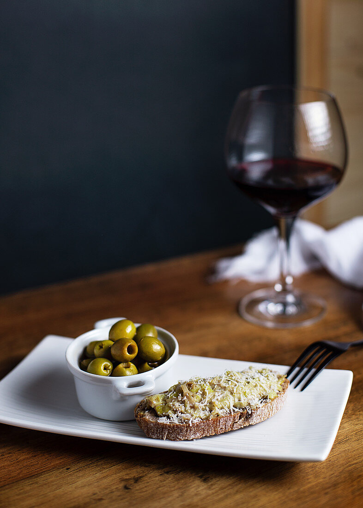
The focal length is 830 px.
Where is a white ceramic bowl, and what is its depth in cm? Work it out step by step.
Position in the image: (118, 388)
Edge pixels: (75, 383), (172, 370)
Size in pixels = √((172 - 75)² + (383 - 370)²) = 98 px
Physical size ≈ 6.8 cm
Depth = focal length · physical size / size in pixels = 830 · 6.8 / 98 = 57.6 cm
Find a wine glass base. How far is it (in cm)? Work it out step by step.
Position in the image: (281, 308)
Edge pixels: (239, 307), (325, 309)
Size in pixels = √((325 - 239)² + (309 - 307)²) = 86 px
Physical size ≈ 8.1 cm
Depth = focal length · physical size / size in pixels = 830 · 8.1 / 86 = 78.2 cm
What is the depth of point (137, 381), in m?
0.570
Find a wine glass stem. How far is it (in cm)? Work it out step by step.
Position in the image: (284, 254)
Edge pixels: (284, 292), (285, 217)
Size in pixels = √((285 - 284)² + (292 - 217)²) = 75 px
Physical size ≈ 7.1 cm
Depth = focal length · physical size / size in pixels = 830 · 7.1 / 75 = 78.6 cm
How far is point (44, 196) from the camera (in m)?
0.867
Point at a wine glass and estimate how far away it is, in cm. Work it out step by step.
Position in the image: (284, 179)
Edge pixels: (282, 325), (286, 86)
Size in pixels = √((286 - 282)² + (325 - 86)²) = 239 px
Physical size ≈ 21.2 cm
Depth = focal length · physical size / size in pixels = 830 · 21.2 / 239 = 73.6 cm
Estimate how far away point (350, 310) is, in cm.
77.1
